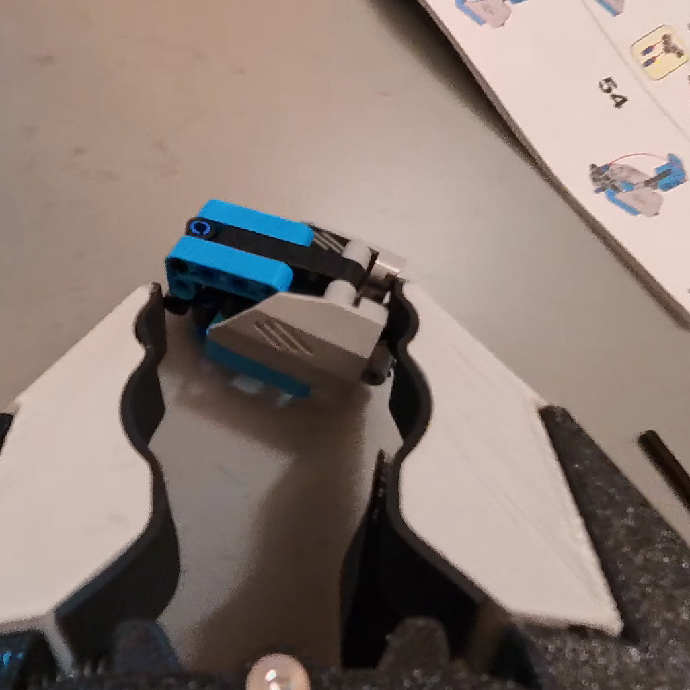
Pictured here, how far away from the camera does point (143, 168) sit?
171 millimetres

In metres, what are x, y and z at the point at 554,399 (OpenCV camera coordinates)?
(0.064, 0.016, 0.179)

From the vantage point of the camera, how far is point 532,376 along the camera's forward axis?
0.591ft

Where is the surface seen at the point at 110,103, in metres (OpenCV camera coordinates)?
(-0.080, -0.083, 0.175)

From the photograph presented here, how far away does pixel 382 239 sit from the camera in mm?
183

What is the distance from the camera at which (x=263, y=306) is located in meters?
0.125

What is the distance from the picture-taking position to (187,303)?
0.142m

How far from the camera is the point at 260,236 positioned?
13.6 cm

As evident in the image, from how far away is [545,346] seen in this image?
0.184 metres

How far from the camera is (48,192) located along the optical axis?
0.531 ft

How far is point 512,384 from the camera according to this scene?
3.96 inches

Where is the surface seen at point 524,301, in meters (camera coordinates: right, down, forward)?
(0.058, -0.015, 0.187)
